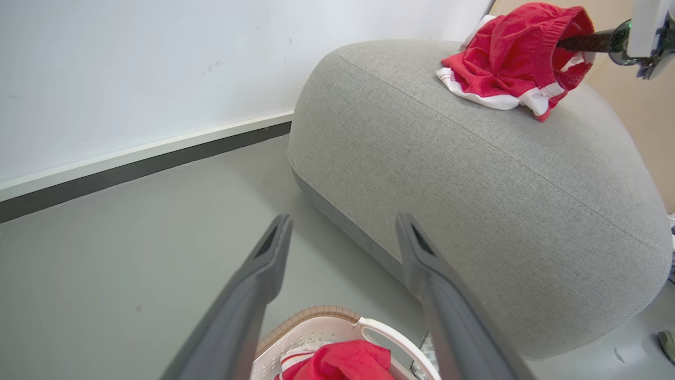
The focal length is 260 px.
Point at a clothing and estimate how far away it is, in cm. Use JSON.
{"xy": [355, 360], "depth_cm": 23.1}
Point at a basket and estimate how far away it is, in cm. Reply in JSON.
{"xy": [322, 323], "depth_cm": 28.5}
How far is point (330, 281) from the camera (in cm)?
46.8
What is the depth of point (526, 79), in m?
0.303
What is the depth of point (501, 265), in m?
0.304
